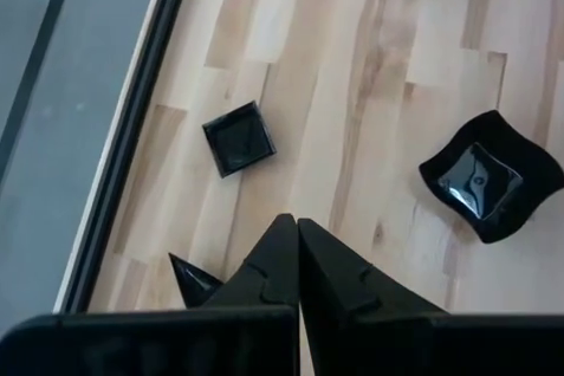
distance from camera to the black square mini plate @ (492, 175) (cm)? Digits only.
32.8
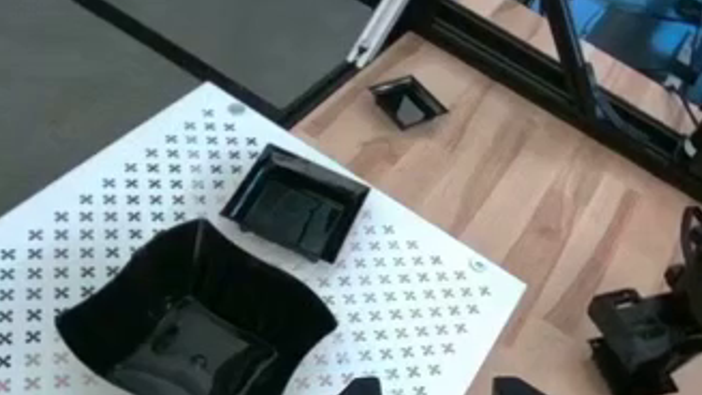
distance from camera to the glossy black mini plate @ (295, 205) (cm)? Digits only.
37.5
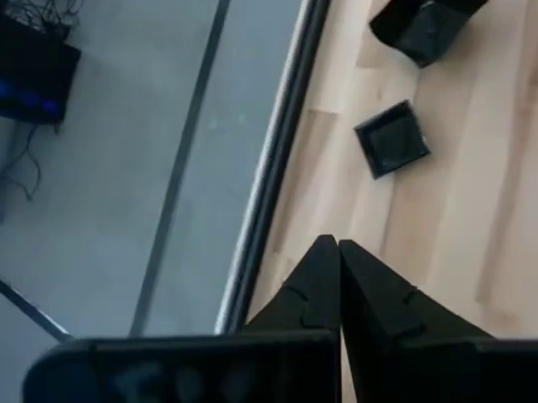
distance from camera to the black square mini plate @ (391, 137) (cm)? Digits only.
39.9
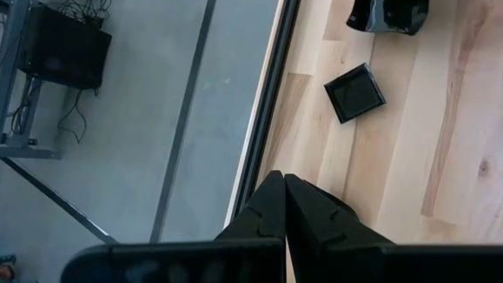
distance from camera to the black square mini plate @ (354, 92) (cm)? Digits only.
37.6
